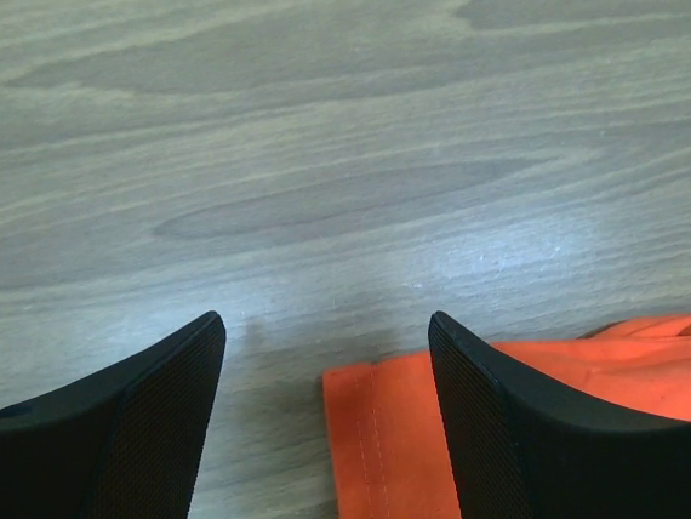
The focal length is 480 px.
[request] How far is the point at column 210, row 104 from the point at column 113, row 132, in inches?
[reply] about 1.6 inches
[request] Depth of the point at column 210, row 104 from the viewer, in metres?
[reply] about 0.195 metres
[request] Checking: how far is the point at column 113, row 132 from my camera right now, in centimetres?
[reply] about 19.1 centimetres
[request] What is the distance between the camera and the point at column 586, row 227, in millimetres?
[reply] about 194 millimetres
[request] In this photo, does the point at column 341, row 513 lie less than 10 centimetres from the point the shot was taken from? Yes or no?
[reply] no
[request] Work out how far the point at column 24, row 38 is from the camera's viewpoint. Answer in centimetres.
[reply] about 19.6 centimetres
